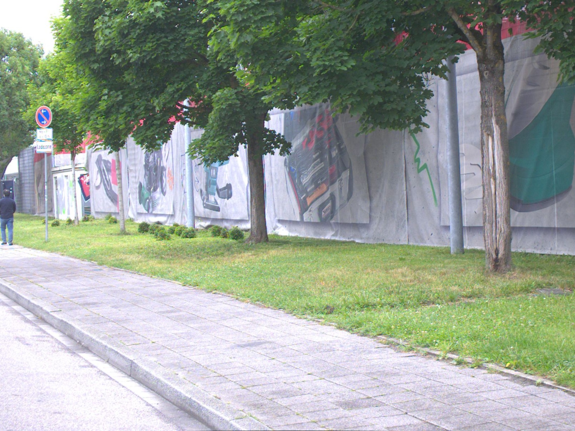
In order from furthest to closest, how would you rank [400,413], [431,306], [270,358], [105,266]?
[105,266] > [431,306] > [270,358] > [400,413]

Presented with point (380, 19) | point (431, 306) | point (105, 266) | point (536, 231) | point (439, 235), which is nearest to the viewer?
point (431, 306)

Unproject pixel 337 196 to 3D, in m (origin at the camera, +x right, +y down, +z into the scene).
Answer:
(1.10, -0.41, 26.71)

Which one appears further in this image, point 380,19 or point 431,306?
point 380,19

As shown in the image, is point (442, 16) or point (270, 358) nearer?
point (270, 358)

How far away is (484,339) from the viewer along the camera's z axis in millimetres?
10200

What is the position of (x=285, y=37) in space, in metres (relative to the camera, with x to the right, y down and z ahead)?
(-0.03, -2.28, 15.91)

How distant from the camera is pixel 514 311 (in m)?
11.7

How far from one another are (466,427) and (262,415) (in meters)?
1.47

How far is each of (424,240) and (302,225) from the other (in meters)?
6.78

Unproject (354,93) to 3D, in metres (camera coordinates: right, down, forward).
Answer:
(0.84, -1.52, 15.41)

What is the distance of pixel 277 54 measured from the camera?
15.5m

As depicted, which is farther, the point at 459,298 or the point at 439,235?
the point at 439,235

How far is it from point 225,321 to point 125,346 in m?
1.80

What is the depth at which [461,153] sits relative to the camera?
1930cm

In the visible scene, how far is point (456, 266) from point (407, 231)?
20.5ft

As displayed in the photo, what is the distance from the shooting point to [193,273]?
19499 millimetres

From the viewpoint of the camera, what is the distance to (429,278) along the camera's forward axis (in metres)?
15.6

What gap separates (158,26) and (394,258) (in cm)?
609

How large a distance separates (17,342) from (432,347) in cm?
527

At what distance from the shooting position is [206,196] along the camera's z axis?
37.3m

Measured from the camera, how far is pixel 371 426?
7665 mm

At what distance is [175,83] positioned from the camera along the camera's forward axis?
76.8 ft
